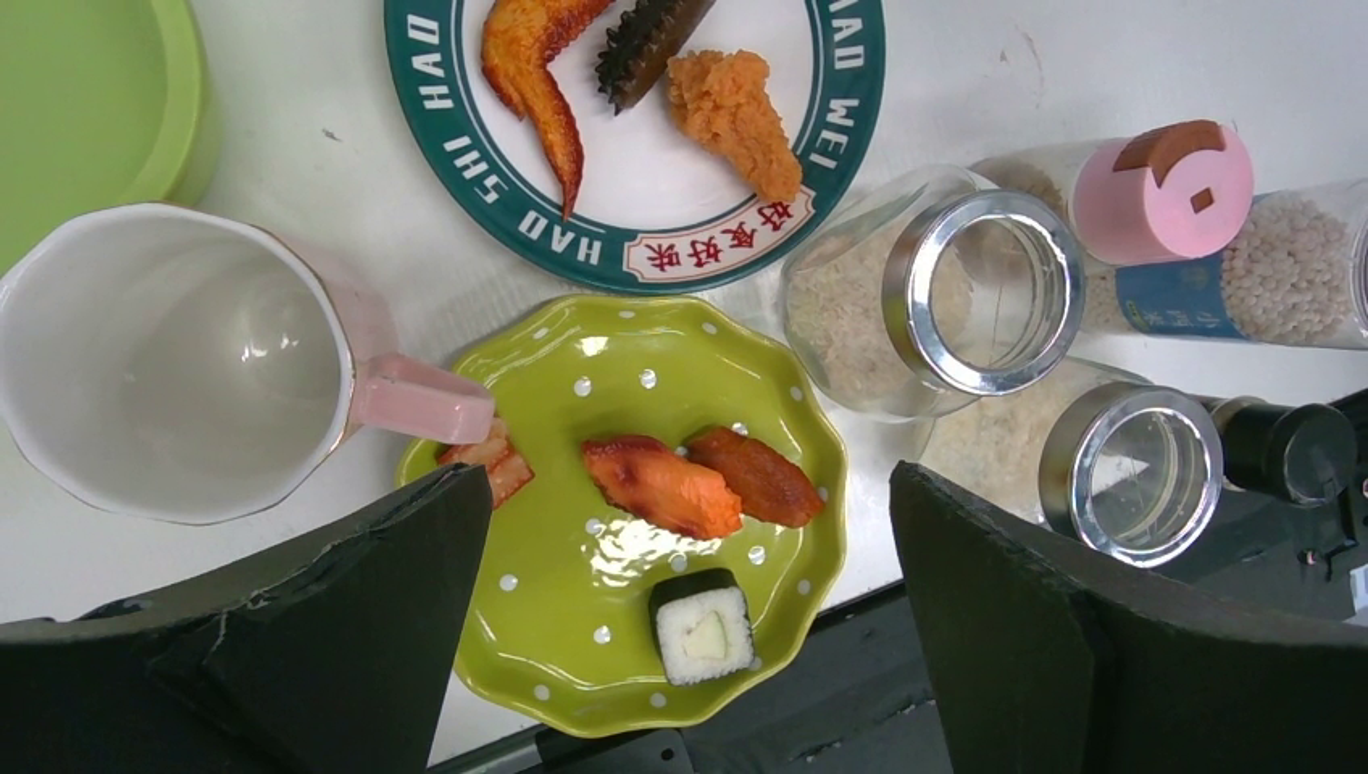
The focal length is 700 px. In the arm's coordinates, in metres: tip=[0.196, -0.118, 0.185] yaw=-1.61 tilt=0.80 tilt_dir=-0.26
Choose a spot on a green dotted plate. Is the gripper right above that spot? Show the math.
Green dotted plate: at (610, 366)
Spot straight below the gripper: (608, 400)
Gap right in the picture ≈ 0.000 m
Gap up in the picture ≈ 0.015 m
Picture right, in the arm's axes = (cos(yaw), sin(yaw)) = (cos(-1.61), sin(-1.61)) = (-0.039, -0.999)
Picture up, in the arm's axes = (-sin(yaw), cos(yaw)) = (0.999, -0.039)
Move = gap right × picture right + gap up × picture up = 0.000 × (-0.039, -0.999) + 0.015 × (0.999, -0.039) = (0.015, -0.001) m
New position = tip + move = (0.196, -0.118) + (0.015, -0.001) = (0.211, -0.119) m
Length of the move = √(0.015² + (-0.001)²) = 0.015 m
Lined up (within 0.02 m)? 0.015 < 0.02, so yes
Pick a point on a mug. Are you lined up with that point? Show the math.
Mug: at (202, 362)
Spot straight below the gripper: (608, 400)
Gap right in the picture ≈ -0.150 m
Gap up in the picture ≈ 0.020 m
Picture right, in the arm's axes = (cos(yaw), sin(yaw)) = (cos(-1.61), sin(-1.61)) = (-0.039, -0.999)
Picture up, in the arm's axes = (-sin(yaw), cos(yaw)) = (0.999, -0.039)
Move = gap right × picture right + gap up × picture up = -0.150 × (-0.039, -0.999) + 0.020 × (0.999, -0.039) = (0.026, 0.149) m
New position = tip + move = (0.196, -0.118) + (0.026, 0.149) = (0.222, 0.031) m
Length of the move = √(0.026² + 0.149²) = 0.151 m
Lined up (within 0.02 m)? 0.151 ≥ 0.02, so no
